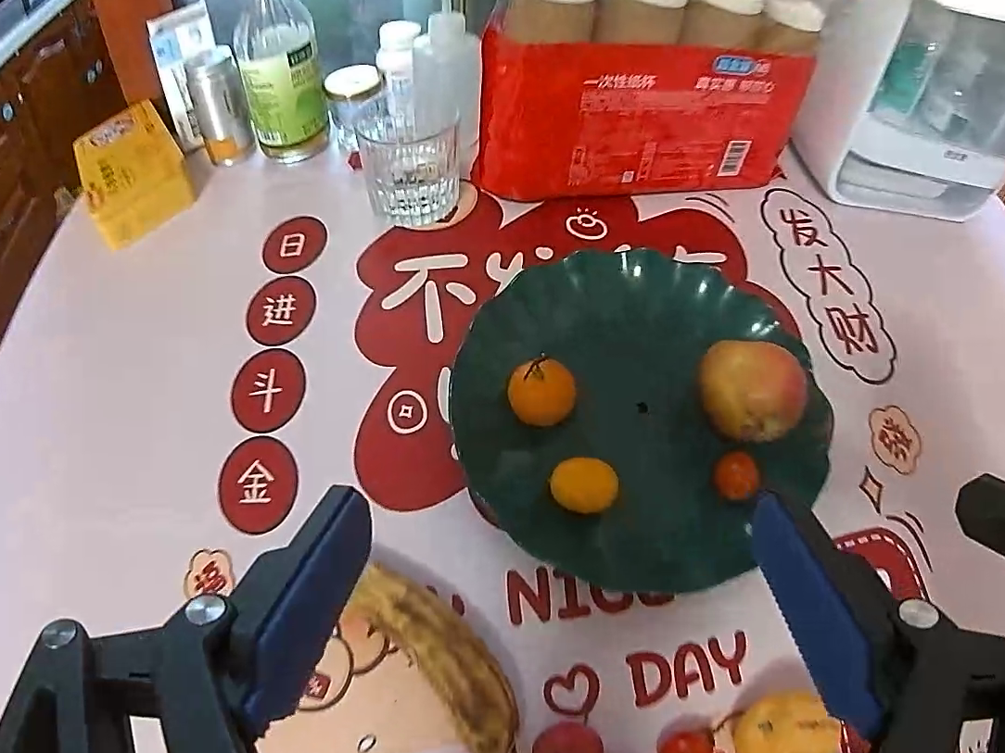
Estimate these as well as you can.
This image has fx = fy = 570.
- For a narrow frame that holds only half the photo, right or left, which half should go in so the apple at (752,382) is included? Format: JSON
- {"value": "right"}
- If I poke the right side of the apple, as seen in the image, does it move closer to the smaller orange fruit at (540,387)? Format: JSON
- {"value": "yes"}
